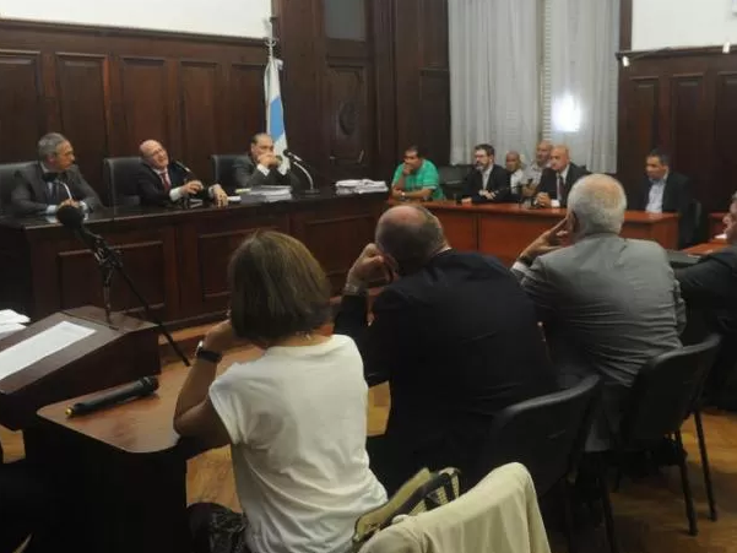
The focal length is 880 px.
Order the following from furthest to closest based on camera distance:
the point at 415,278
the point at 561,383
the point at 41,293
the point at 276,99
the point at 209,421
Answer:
1. the point at 276,99
2. the point at 41,293
3. the point at 561,383
4. the point at 415,278
5. the point at 209,421

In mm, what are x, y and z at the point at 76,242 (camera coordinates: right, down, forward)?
(-1606, -190, 4956)

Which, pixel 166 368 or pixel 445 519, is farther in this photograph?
pixel 166 368

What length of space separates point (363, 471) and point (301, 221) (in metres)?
4.28

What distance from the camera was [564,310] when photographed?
106 inches

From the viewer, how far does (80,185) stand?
6.05m

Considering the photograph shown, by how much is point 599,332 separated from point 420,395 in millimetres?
726

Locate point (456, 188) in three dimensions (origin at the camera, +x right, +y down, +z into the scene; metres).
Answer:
(0.87, -0.86, 8.53)

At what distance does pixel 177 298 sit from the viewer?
545 centimetres

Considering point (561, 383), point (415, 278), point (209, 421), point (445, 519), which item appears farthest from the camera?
point (561, 383)

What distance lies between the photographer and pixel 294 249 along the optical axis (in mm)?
1781

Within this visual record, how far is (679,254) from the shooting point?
390 cm

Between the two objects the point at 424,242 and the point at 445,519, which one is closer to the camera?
the point at 445,519

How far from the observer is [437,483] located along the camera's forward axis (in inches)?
62.6

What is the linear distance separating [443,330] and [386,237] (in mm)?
332

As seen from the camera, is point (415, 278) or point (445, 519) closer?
point (445, 519)

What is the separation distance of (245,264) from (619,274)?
1.34m

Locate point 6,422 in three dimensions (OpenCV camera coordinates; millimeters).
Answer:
(-869, 352, 2178)

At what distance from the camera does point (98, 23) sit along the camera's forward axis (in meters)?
6.86

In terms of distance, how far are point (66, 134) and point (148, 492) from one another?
16.7 feet

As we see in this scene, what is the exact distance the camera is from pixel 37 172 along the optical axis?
5904mm

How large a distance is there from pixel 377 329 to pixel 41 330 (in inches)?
38.0

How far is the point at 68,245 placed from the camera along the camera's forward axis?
4939 mm
